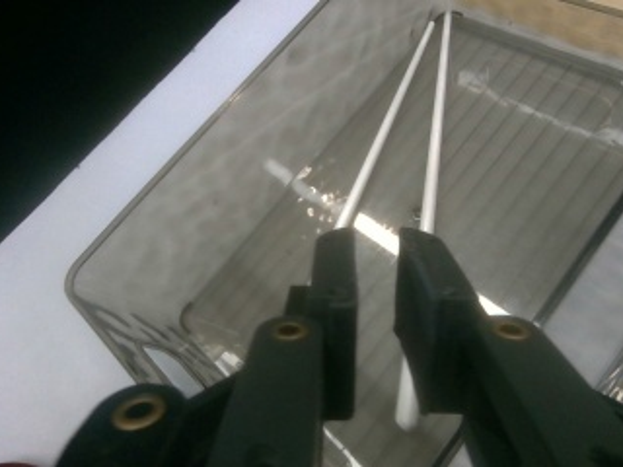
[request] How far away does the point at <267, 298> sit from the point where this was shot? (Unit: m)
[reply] The camera is 0.228 m from the point at <267, 298>.
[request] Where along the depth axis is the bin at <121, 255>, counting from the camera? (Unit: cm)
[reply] I'd say 19.4 cm.
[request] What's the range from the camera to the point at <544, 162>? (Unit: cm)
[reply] Maybe 20.7 cm.
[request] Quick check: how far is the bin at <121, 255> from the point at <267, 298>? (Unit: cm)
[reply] I'd say 7.5 cm.
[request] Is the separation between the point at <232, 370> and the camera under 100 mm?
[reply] No
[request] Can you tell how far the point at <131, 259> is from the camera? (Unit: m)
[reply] It's 0.199 m away.
